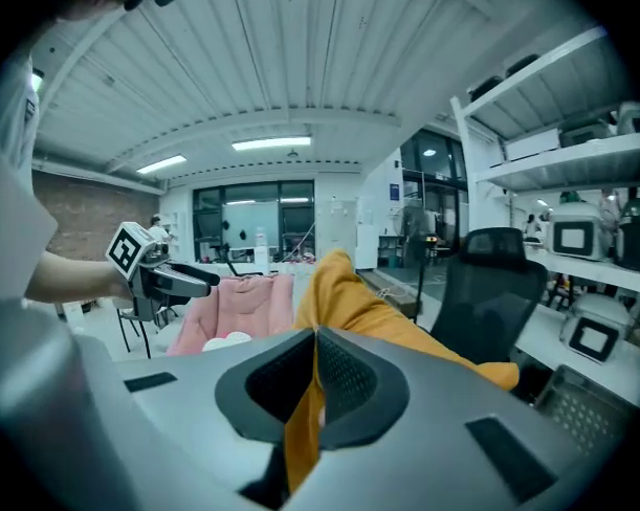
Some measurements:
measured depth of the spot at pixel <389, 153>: 2510 millimetres
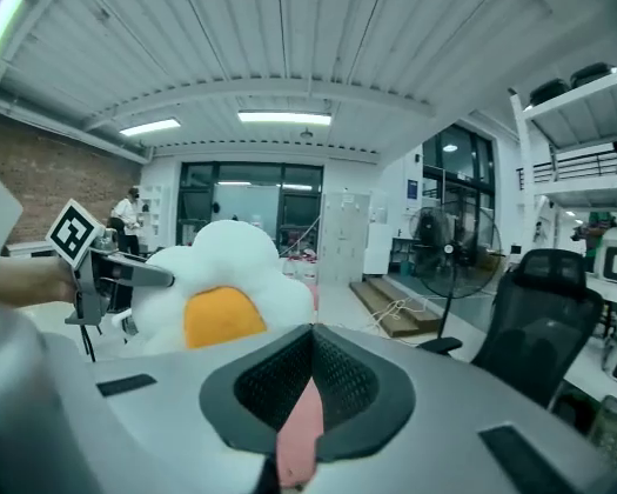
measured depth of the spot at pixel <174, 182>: 3480 millimetres
